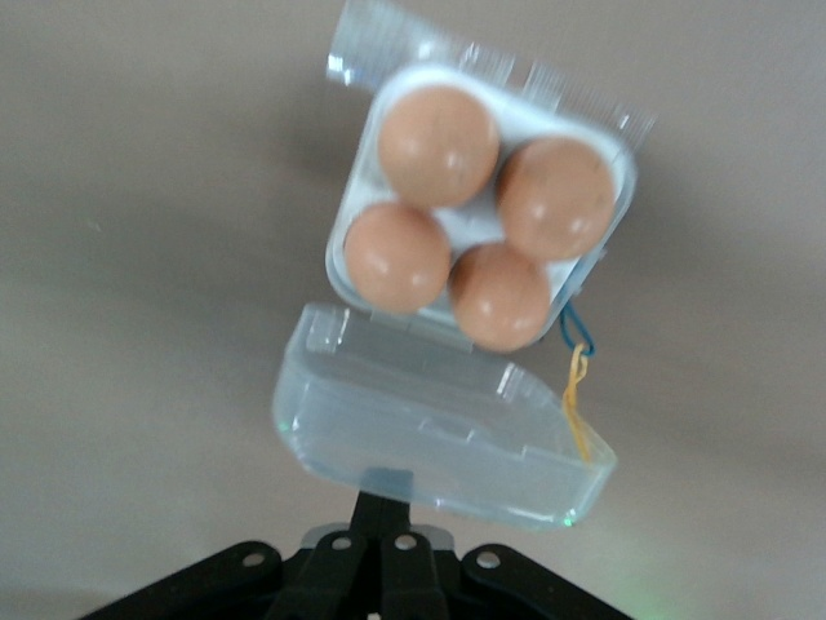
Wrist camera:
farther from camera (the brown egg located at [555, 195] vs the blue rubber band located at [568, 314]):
blue rubber band
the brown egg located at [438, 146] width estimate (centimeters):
4.3
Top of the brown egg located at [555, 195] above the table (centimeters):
5.1
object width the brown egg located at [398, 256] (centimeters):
4.3
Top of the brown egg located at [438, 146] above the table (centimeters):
4.4
